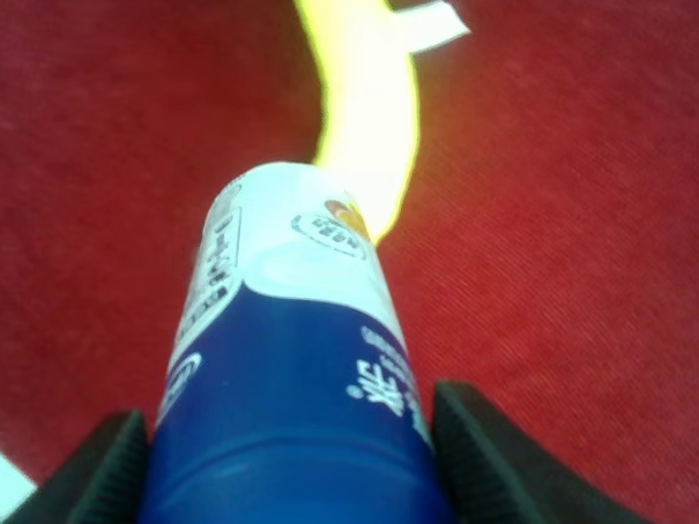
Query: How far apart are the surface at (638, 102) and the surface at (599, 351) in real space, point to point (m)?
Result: About 0.133 m apart.
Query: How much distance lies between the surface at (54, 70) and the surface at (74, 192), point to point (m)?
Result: roughly 0.072 m
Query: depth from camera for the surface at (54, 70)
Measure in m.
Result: The depth is 0.428 m.
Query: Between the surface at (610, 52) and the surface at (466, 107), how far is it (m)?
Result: 0.079 m or so.
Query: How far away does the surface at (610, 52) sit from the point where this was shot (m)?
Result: 0.379 m or so.
